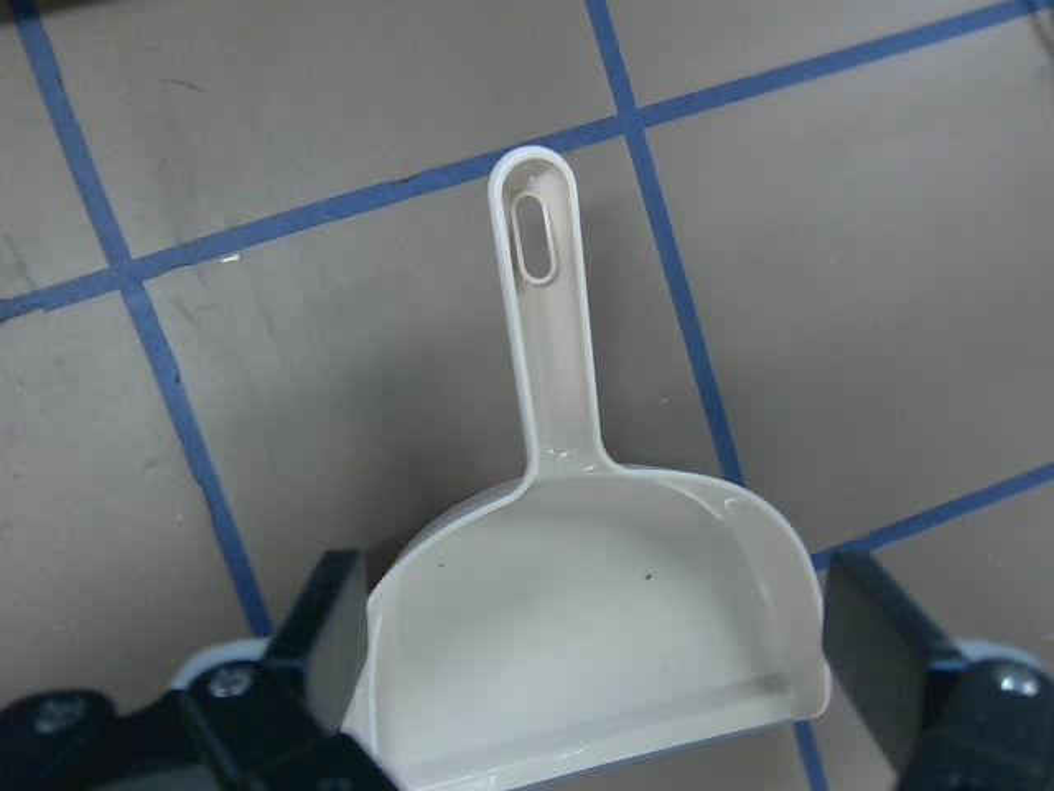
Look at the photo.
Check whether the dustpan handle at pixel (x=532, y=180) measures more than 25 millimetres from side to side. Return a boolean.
True
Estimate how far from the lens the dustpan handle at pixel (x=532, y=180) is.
It's roughly 33.9 centimetres from the lens.
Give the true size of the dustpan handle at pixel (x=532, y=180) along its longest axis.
My estimate is 14.7 centimetres.
